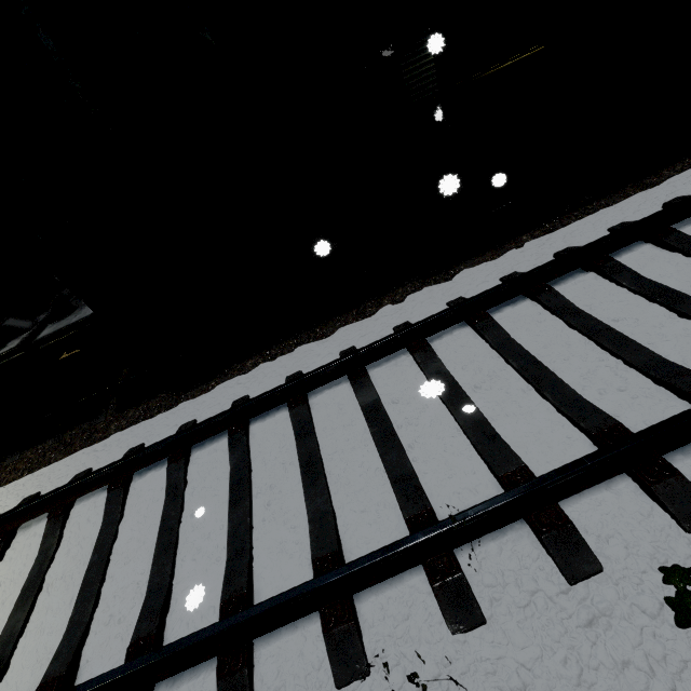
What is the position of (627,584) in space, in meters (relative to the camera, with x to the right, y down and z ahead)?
(1.64, 1.39, 2.00)

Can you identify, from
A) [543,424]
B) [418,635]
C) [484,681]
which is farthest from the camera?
[543,424]

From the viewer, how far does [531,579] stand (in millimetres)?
2139

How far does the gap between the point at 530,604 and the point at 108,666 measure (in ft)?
10.2

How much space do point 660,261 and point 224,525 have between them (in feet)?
17.3

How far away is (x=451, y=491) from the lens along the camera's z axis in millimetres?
2713

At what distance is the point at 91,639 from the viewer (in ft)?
9.36

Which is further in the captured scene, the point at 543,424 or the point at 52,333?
the point at 52,333

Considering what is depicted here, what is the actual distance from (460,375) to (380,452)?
118 cm

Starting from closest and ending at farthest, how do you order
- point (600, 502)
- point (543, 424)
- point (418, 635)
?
point (418, 635) < point (600, 502) < point (543, 424)

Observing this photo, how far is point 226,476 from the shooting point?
3.63 m

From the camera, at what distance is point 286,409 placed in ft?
13.4

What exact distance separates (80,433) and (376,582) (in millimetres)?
5389

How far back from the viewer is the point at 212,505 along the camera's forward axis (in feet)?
11.3

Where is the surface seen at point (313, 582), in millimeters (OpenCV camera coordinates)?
(-213, 1588, 2314)

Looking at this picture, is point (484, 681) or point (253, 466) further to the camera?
point (253, 466)

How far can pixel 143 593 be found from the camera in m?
3.01

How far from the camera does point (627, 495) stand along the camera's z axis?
2.29m

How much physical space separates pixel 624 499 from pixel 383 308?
139 inches

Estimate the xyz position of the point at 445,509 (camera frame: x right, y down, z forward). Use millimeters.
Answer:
(760, 1245, 2629)

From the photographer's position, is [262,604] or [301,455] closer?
[262,604]

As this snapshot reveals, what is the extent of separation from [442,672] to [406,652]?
0.70 feet

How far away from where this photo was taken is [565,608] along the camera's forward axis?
6.59ft
